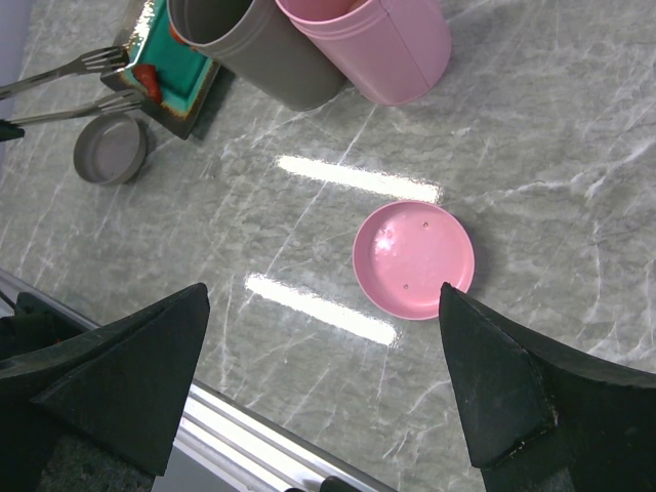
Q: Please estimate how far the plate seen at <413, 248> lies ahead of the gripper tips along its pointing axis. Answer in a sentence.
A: Projected onto the approach axis, the distance from the fingertips to the plate seen at <413, 248> comes to 16.3 centimeters.
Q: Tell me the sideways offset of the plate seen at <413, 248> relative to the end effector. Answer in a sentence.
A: To be in line with the plate seen at <413, 248>, the fingertips should slide 7.8 centimeters to the right.
